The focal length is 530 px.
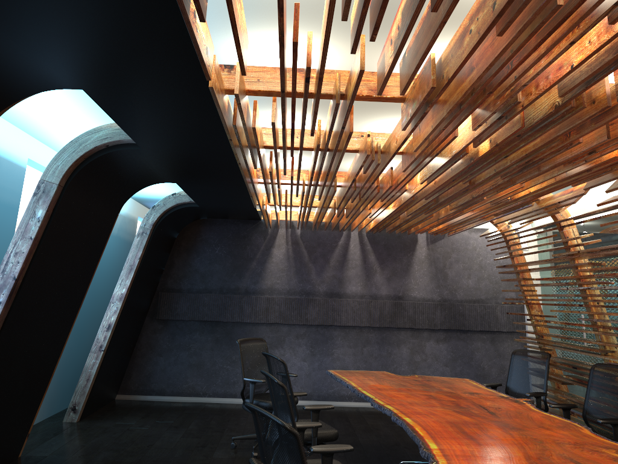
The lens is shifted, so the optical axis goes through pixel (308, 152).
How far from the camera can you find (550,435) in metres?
4.01

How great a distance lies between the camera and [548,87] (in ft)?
9.44

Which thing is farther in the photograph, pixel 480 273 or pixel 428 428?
pixel 480 273

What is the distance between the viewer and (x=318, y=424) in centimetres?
412

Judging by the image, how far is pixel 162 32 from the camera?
2.70 m

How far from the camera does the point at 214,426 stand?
23.7ft

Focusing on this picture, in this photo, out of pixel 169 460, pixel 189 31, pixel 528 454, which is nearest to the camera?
pixel 189 31

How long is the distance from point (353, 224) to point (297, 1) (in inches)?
250

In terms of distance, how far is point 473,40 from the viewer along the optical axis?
2459mm

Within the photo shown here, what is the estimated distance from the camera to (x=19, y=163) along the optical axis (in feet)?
20.7

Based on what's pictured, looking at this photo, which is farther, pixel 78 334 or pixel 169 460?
pixel 78 334

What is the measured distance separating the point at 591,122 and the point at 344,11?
2249 millimetres

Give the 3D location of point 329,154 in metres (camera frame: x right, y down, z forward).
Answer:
(0.19, 0.02, 4.82)

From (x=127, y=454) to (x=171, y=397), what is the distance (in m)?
3.05

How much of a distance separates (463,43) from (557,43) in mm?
426

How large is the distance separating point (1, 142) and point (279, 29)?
4.87 metres

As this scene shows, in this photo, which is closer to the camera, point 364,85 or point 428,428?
point 364,85

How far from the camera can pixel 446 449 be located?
138 inches

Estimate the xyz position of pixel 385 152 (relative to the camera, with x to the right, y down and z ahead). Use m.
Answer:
(0.68, 0.00, 4.67)

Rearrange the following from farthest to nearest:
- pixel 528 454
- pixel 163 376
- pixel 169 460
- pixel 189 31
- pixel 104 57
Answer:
1. pixel 163 376
2. pixel 169 460
3. pixel 528 454
4. pixel 104 57
5. pixel 189 31

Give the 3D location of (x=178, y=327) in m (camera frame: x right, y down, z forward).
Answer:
(-2.24, 3.01, 9.11)

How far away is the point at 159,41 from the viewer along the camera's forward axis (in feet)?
9.17

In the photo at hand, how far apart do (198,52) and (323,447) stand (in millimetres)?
2656
